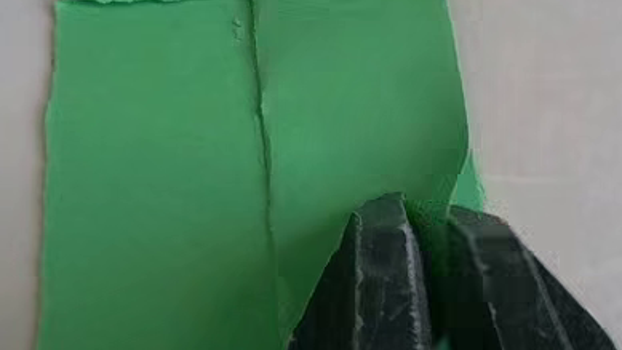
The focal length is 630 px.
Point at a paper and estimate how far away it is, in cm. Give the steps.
Pixel: (250, 85)
Endpoints: (47, 132), (454, 59)
Size in pixels = √((454 - 47)² + (132 - 59)²) = 413 px
True size ≈ 7.4 cm
Distance from the camera = focal length · true size / size in pixels = 630 · 7.4 / 413 = 11.3 cm
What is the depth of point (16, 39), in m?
0.114
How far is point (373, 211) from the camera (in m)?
0.094
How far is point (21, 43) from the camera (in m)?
0.114
